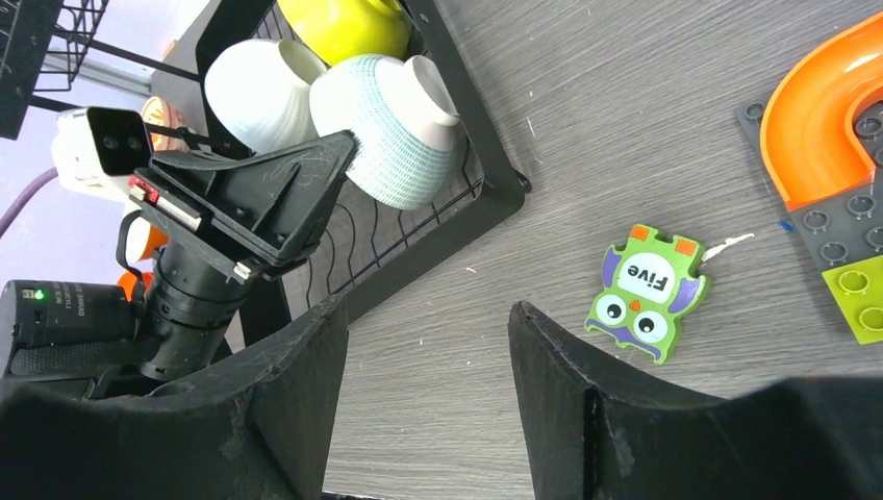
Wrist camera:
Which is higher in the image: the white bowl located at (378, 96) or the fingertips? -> the white bowl located at (378, 96)
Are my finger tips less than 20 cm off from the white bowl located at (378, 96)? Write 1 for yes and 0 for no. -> 1
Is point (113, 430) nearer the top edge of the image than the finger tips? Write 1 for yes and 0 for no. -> 0
